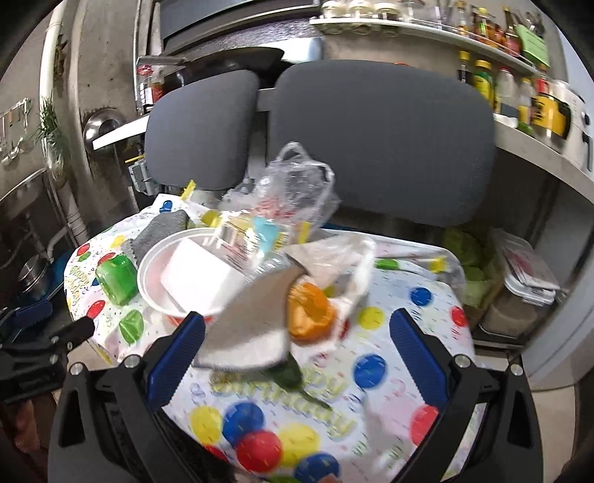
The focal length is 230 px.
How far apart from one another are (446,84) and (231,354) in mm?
480

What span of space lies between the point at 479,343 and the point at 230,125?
3.186 ft

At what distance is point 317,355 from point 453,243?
63.9 cm

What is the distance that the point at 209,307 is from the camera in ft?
0.703

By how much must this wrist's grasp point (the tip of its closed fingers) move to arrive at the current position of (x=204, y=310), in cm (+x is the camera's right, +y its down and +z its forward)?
(-9.5, 2.4, 8.5)

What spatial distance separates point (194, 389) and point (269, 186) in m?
0.308

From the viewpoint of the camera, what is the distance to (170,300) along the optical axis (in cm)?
24.3

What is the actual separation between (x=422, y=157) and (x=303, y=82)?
240mm

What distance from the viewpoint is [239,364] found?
0.197 meters

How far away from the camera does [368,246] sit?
266 mm

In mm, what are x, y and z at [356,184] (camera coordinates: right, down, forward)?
(100, -110, 361)

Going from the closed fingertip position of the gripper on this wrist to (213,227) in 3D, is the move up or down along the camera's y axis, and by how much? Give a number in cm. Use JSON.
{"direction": "up", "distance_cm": 6.7}

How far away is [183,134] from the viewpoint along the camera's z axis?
444mm

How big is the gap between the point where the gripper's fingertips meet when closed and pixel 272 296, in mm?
106

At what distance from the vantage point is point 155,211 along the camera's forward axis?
0.561m

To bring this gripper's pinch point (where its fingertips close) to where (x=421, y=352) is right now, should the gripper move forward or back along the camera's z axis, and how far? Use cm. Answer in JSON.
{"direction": "back", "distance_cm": 5.1}

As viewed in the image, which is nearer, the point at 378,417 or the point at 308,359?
the point at 378,417

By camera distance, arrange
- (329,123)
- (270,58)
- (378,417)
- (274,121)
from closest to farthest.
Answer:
(378,417) < (329,123) < (274,121) < (270,58)

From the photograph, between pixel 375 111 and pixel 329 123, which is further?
pixel 329 123

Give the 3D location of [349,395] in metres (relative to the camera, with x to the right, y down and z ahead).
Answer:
(0.054, 0.146, 0.195)

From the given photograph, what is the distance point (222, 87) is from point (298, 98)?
7.08 inches

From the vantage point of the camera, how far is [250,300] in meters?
0.199

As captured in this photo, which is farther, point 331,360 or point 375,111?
point 375,111

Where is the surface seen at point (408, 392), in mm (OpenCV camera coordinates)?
(117, 149, 186)

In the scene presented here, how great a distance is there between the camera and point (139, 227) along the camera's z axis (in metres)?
0.484

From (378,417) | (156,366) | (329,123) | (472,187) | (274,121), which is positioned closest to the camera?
(156,366)

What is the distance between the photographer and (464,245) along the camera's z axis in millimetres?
657
